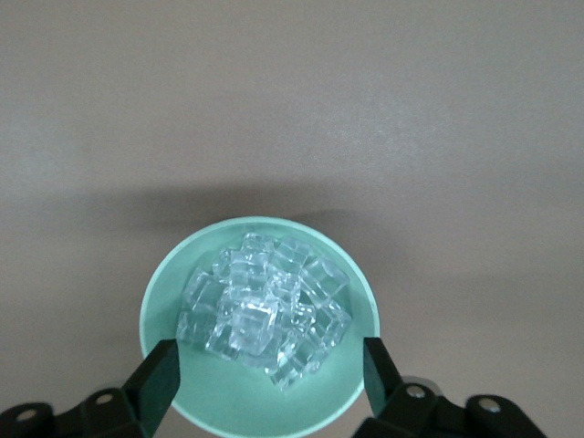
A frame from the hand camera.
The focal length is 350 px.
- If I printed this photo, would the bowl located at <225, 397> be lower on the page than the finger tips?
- Yes
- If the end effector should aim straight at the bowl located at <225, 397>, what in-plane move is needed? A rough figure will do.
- Left: 3 cm, down: 6 cm
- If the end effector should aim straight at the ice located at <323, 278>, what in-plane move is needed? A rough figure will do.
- Right: 3 cm, up: 2 cm
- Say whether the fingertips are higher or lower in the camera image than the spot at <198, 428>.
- Higher
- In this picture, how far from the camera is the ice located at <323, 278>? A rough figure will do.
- 21 cm
